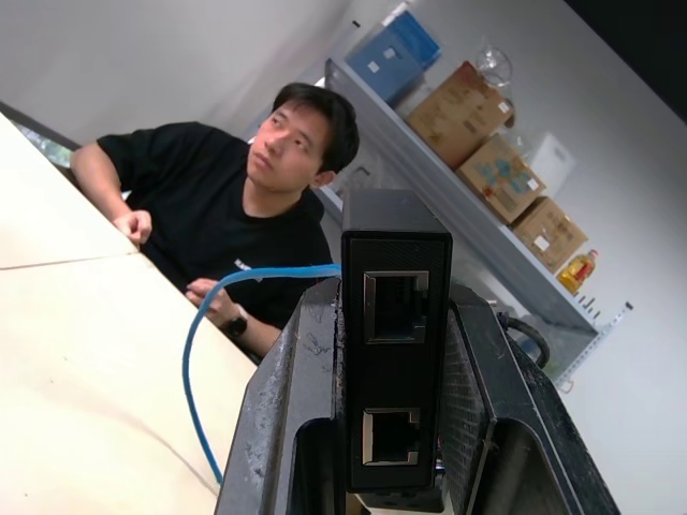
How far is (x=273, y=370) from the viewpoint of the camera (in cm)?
7.0

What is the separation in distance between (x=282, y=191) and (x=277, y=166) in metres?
0.064

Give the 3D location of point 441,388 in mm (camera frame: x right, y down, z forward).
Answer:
(19, 25, 81)

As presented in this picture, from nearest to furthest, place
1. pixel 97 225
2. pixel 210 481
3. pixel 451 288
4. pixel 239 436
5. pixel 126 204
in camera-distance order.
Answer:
pixel 239 436
pixel 451 288
pixel 210 481
pixel 97 225
pixel 126 204

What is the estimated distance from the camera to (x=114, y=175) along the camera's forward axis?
86.4 centimetres

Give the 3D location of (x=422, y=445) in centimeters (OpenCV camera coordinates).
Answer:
(1.6, 3.7, 8.4)

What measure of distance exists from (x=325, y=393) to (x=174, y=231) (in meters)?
0.903

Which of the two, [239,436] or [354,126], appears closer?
[239,436]

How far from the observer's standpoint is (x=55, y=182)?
1.916 ft

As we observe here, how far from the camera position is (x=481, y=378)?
2.54 inches

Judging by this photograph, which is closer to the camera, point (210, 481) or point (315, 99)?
point (210, 481)

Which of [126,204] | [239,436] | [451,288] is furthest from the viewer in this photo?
[126,204]

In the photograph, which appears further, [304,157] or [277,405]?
[304,157]

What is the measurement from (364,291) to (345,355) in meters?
0.012

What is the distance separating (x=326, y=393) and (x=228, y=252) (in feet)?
2.850

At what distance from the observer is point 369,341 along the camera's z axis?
0.079 metres

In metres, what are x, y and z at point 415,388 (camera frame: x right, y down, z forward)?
(0.014, 0.025, 0.081)

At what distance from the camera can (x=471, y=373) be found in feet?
0.215

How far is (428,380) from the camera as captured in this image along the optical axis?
0.080 m

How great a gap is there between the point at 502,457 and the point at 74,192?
0.711 m

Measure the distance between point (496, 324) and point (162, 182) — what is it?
0.949 m

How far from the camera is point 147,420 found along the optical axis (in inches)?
13.00

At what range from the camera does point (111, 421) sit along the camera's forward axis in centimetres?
30.0
